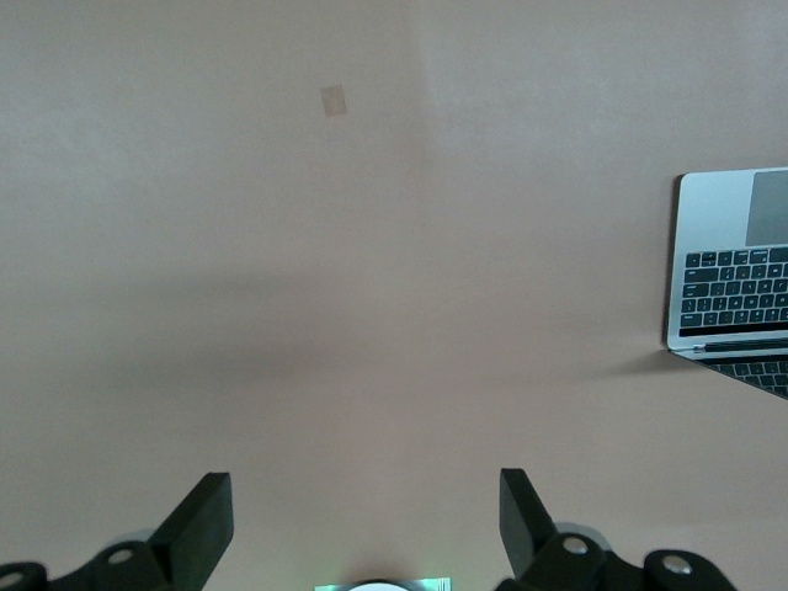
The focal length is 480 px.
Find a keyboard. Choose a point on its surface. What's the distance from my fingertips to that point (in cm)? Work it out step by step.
Where the fingertips would meet: at (367, 481), depth ≈ 16.4 cm
Keyboard: at (734, 289), depth ≈ 56.6 cm
Ahead = object depth - fingertip depth = 56.6 - 16.4 = 40.2 cm
Right of the fingertips ≈ 41.3 cm
Down from the fingertips ≈ -7.5 cm
Distance = sqrt(ahead^2 + right^2 + down^2) = sqrt(40.2^2 + 41.3^2 + (-7.5)^2) = 58.1 cm
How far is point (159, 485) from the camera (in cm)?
62.8
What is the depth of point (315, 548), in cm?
65.6
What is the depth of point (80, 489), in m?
0.63
